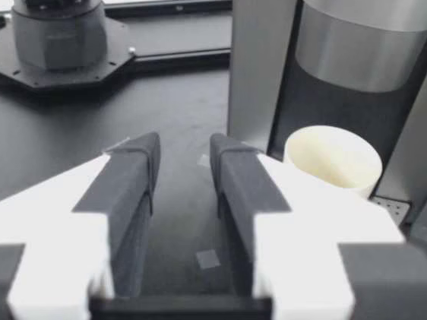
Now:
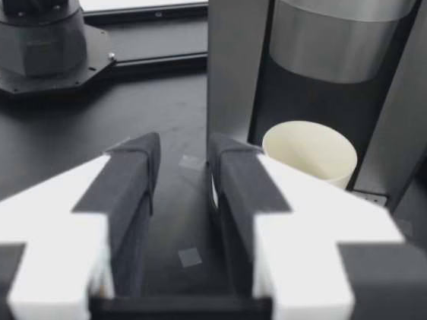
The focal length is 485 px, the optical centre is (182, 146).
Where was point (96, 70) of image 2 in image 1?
[116, 65]
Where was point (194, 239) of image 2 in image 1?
[212, 241]
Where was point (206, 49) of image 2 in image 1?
[229, 45]
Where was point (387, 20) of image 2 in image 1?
[418, 30]
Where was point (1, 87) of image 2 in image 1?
[21, 80]
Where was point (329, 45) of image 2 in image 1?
[358, 53]
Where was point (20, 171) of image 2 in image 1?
[39, 166]
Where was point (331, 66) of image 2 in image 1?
[359, 75]
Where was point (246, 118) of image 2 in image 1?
[267, 120]
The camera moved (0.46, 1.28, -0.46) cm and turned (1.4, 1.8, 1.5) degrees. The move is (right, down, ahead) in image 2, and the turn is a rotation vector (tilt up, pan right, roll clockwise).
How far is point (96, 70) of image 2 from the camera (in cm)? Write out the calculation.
Same point in image 1: (116, 65)
Lens distortion: small
Without the rotation = (116, 65) rotated by (-1.4, -1.8, -1.5) degrees = (99, 79)
Disparity in y = 79 − 70 = 9 px, too small to triangulate
Estimated depth ≈ 66.3 cm
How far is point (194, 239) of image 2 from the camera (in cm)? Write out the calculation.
Same point in image 1: (212, 241)
Lens distortion: small
Without the rotation = (212, 241) rotated by (-1.4, -1.8, -1.5) degrees = (199, 253)
Disparity in y = 253 − 239 = 14 px
Pixels from centre = 253 − 146 = 107 px
Depth = (focal length × move down − pixels from centre × move ahead) ÷ disparity = (485 × 1.28 − 107 × (-0.46)) ÷ 14 = (620.8 − (-49.22)) ÷ 14 = 670.02 ÷ 14 = 47.9 cm
